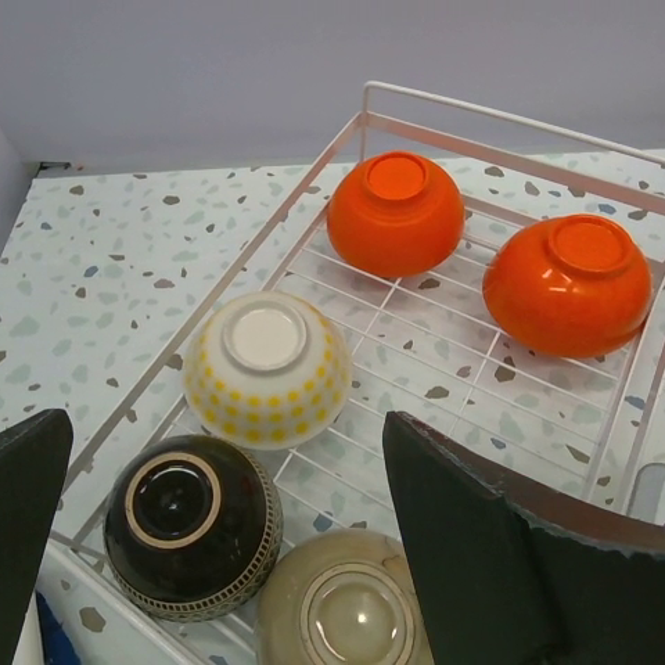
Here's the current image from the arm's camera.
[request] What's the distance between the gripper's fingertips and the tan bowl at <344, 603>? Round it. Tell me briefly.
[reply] About 6 inches from the tan bowl at <344, 603>.
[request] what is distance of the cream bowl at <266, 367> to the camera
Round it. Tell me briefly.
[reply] 13 inches from the camera.
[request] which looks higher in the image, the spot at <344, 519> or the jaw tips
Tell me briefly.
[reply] The jaw tips are higher in the image.
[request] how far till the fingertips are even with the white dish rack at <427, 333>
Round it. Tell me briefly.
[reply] About 9 inches.
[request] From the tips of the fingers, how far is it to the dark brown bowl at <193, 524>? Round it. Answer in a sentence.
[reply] It measures 6 inches.
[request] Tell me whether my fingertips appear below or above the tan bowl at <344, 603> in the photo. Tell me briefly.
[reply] In the photo, the fingertips are above the tan bowl at <344, 603>.
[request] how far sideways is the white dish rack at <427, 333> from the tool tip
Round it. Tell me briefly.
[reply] Approximately 6 inches right.
